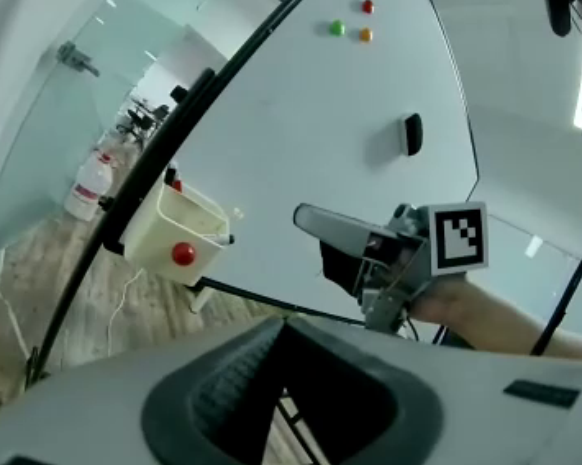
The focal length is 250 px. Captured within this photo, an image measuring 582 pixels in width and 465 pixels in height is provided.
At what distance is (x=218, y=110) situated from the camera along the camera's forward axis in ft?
1.111

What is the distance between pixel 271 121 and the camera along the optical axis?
39.3 centimetres

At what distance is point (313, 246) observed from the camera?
60.2cm

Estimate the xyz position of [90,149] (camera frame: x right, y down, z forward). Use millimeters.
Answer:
(-1321, -506, 1287)

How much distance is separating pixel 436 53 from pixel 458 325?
69.2 cm

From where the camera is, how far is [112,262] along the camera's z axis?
1469 mm

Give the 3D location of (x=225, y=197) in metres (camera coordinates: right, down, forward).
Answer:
(-0.115, -0.060, 0.420)

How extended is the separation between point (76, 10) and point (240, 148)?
0.794 m

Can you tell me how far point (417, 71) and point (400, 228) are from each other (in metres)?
0.521

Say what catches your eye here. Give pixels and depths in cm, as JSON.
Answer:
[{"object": "whiteboard", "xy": [313, 105], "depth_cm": 41.8}, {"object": "bottle", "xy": [92, 187], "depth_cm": 146.5}, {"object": "dark eraser", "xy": [412, 135], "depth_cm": 56.5}]

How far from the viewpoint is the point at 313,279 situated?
0.668 m

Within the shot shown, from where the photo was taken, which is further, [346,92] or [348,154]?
[348,154]

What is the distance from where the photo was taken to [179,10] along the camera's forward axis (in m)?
0.999

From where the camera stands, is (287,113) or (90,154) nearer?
(287,113)

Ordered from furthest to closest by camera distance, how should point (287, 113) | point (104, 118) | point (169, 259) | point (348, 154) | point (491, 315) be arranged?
point (104, 118) → point (348, 154) → point (287, 113) → point (169, 259) → point (491, 315)

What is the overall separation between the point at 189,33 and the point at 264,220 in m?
3.600

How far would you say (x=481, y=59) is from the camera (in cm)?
202.5

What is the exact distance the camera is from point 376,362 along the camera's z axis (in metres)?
0.073
